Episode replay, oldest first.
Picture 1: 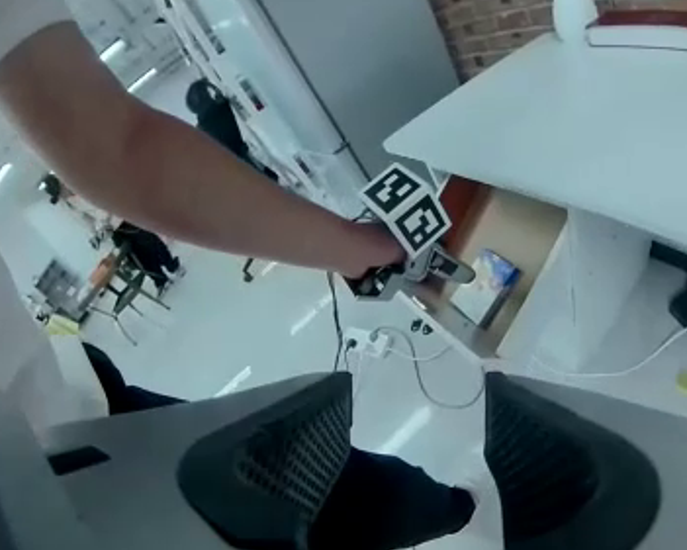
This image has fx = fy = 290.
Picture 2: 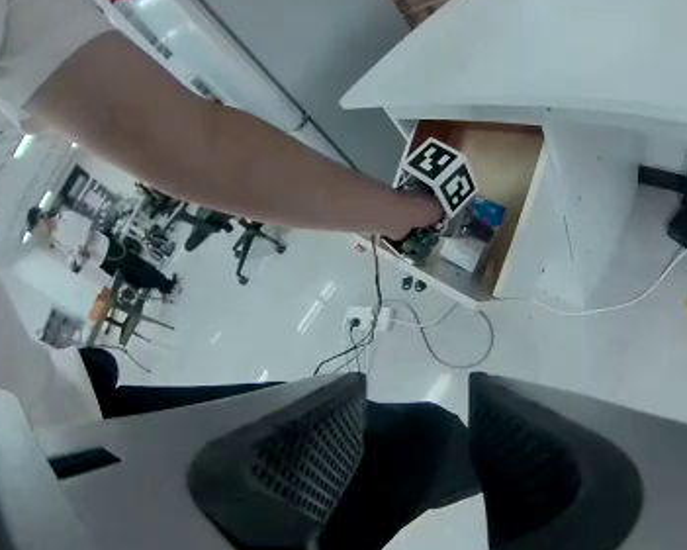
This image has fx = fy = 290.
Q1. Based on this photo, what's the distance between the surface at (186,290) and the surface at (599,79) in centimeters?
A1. 331.5

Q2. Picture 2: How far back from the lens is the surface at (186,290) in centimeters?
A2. 293.4

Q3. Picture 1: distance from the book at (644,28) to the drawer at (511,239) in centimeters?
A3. 50.9

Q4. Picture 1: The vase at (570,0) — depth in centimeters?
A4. 34.1

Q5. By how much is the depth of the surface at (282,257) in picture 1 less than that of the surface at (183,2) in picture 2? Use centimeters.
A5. 22.0

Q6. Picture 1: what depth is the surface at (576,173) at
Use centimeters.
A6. 24.8

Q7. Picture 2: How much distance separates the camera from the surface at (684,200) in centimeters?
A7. 52.3

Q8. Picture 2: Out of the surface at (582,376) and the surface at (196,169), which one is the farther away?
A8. surface at (582,376)

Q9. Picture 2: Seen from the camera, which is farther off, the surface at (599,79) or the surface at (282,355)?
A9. surface at (282,355)

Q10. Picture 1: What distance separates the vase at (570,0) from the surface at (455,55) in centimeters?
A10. 59.7

